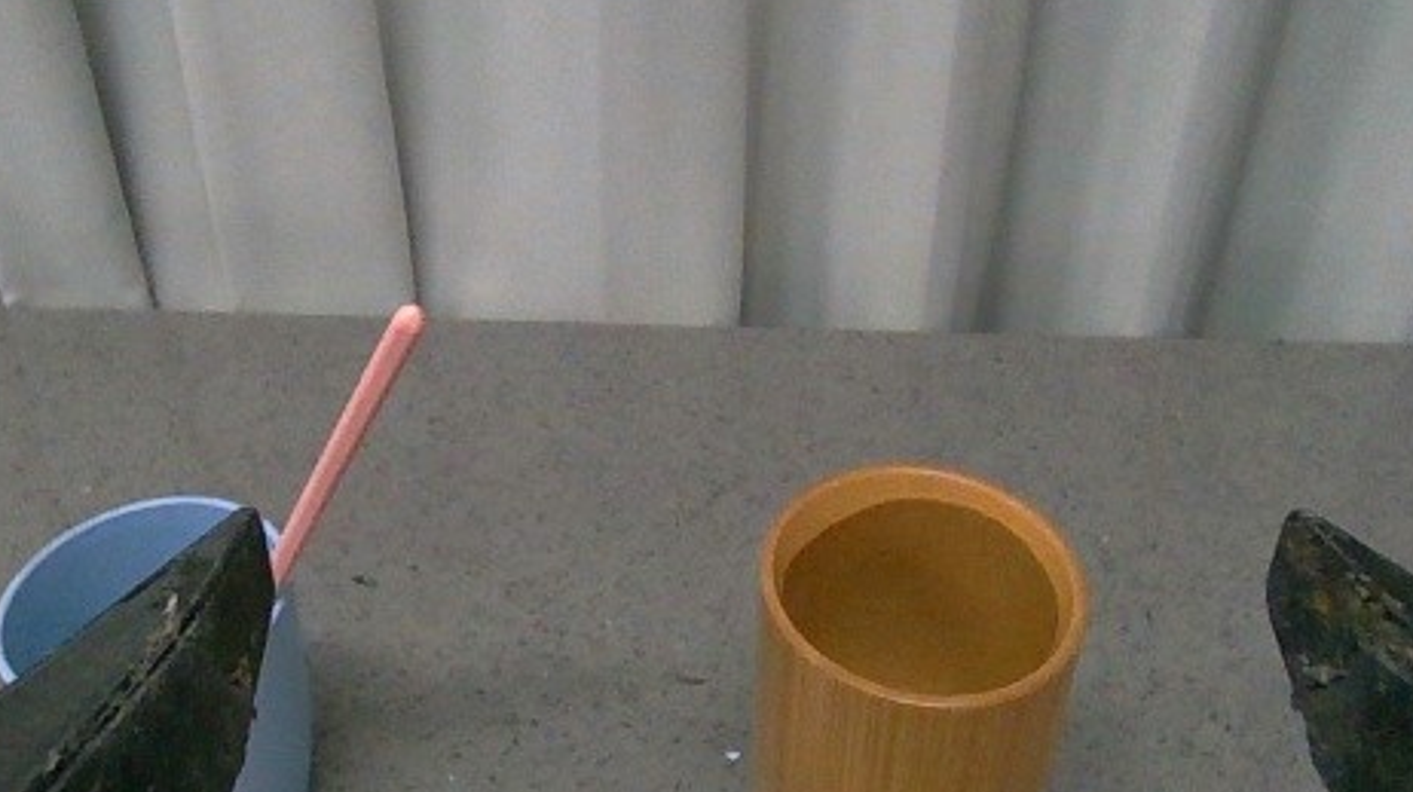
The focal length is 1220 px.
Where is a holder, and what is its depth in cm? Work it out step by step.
Position in the image: (912, 729)
Edges: (753, 721), (1059, 733)
Apparent span = √((1059 - 753)² + (733 - 721)²) = 306 px
Real span ≈ 7.7 cm
Depth = focal length · real span / apparent span = 1220 · 7.7 / 306 = 30.7 cm
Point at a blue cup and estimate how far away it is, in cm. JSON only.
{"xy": [93, 570], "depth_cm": 35.9}
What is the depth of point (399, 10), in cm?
58.5
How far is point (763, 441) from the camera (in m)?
0.557
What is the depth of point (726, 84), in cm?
58.1
